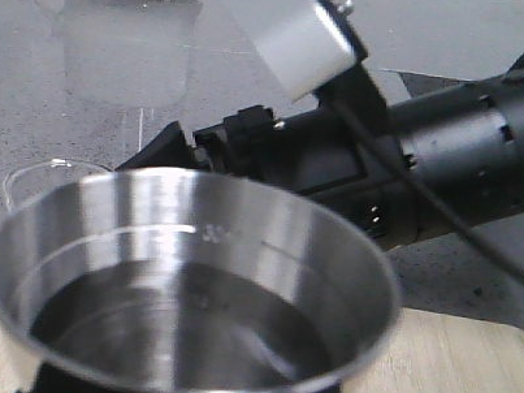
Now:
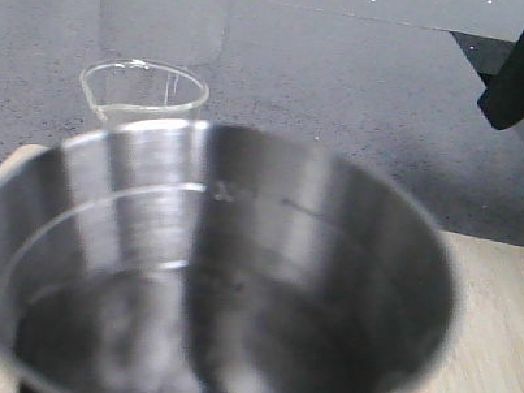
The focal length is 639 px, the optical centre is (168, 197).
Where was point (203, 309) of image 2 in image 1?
moved
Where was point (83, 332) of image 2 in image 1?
moved
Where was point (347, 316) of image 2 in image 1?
on the gripper
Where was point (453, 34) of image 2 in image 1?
[401, 75]
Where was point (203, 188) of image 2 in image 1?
moved
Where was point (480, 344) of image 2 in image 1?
out of view
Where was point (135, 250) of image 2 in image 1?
moved
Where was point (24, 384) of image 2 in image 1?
on the gripper
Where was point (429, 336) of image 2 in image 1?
on the gripper
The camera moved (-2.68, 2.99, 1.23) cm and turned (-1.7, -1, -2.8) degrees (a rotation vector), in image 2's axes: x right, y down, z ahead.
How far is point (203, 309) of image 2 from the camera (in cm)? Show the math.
Match in image 1: it moved, so can't triangulate
Depth by eye ≈ 9.7 cm
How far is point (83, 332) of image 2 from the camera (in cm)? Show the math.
Match in image 1: it moved, so can't triangulate
Depth by eye ≈ 9.4 cm
